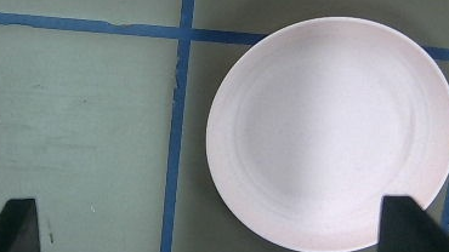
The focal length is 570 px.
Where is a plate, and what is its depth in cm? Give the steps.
Pixel: (333, 118)
Endpoints: (228, 206), (432, 59)
Apparent size = sqrt((432 - 228)^2 + (206 - 59)^2) = 251 px
Physical size ≈ 19.8 cm
Distance from the camera = focal length * physical size / apparent size = 570 * 19.8 / 251 = 45.0 cm
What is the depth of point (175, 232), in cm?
50.1
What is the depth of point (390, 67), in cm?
45.4
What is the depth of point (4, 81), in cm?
47.5
